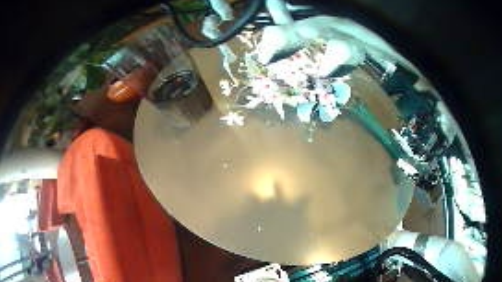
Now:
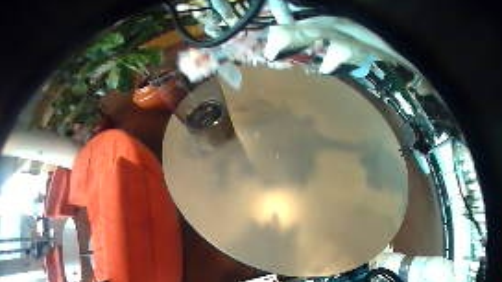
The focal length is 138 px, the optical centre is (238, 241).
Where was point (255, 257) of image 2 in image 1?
[252, 247]
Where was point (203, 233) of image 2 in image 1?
[189, 225]
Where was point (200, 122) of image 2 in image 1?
[169, 95]
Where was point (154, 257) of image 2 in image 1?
[148, 254]
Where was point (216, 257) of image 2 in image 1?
[212, 247]
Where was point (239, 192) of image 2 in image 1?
[225, 171]
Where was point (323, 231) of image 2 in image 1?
[331, 210]
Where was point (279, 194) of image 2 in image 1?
[275, 168]
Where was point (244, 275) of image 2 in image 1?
[244, 265]
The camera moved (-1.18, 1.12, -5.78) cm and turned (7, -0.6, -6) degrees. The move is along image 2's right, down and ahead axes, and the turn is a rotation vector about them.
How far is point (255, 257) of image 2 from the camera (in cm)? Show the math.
In image 1: (252, 247)
Lens distortion: small
Without the rotation = (252, 247) rotated by (-7, 0.6, 6) degrees = (252, 266)
Disparity in y = 266 - 257 = 9 px, too small to triangulate
Depth by eye: about 34.3 cm
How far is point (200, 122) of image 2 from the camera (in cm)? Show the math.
In image 1: (169, 95)
Lens distortion: too large to triangulate
Depth by eye: about 23.8 cm
